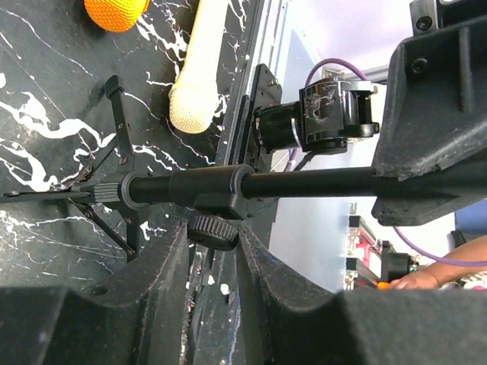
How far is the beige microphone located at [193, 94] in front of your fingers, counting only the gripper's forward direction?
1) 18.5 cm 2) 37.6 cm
1)
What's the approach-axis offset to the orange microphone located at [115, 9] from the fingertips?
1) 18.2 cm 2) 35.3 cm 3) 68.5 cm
1)
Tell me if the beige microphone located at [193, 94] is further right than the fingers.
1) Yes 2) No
2)
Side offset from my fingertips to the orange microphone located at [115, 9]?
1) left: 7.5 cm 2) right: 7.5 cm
1)
